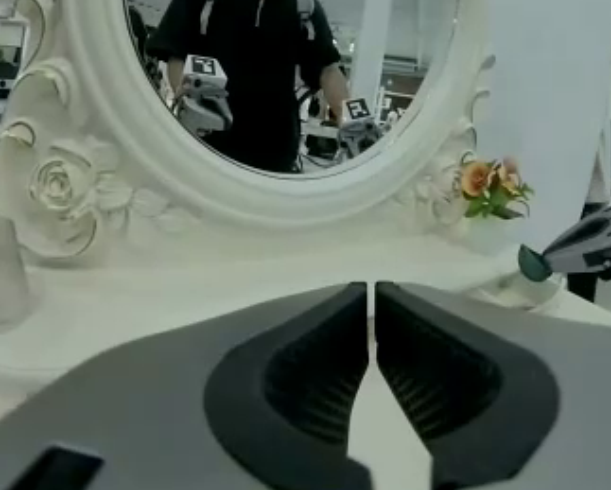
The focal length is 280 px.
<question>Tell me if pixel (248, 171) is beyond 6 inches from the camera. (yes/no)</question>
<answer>Yes</answer>
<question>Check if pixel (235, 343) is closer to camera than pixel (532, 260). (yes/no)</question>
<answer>Yes</answer>
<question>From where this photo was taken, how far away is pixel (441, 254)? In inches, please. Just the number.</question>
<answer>16.1</answer>
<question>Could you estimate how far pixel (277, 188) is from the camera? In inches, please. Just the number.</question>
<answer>12.6</answer>
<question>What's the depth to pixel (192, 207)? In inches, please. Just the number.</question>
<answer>11.7</answer>
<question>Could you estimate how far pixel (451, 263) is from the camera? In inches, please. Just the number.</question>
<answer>15.1</answer>
